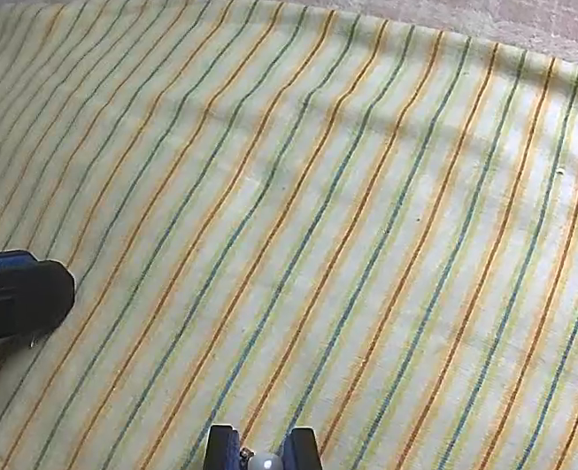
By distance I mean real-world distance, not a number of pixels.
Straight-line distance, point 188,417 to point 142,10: 6.3 inches.
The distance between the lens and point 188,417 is 5.1 inches.
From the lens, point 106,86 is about 7.3 inches away.
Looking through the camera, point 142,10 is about 8.0 inches away.
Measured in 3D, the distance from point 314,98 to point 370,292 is 2.6 inches.
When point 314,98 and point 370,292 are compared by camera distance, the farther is point 314,98.
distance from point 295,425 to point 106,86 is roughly 5.3 inches
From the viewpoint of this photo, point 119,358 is 5.5 inches away.
